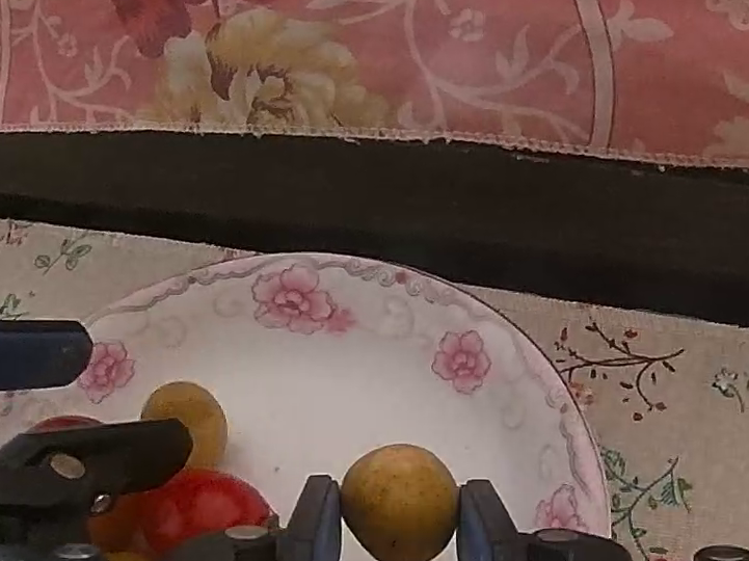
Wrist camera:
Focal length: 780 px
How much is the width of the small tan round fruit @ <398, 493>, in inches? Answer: 0.9
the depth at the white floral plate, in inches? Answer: 9.2
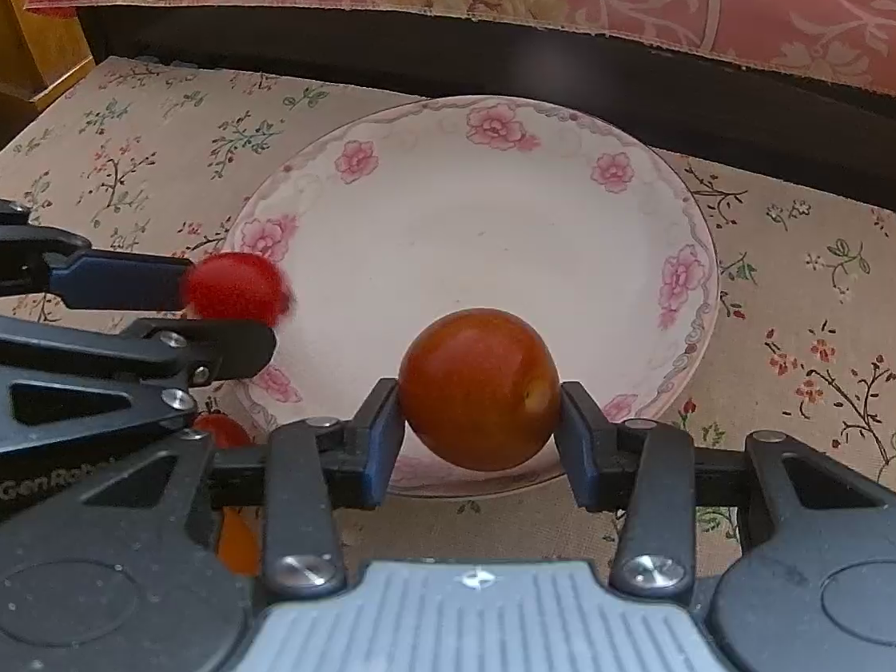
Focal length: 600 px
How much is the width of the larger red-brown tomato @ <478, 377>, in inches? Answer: 1.4
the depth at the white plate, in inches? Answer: 10.1
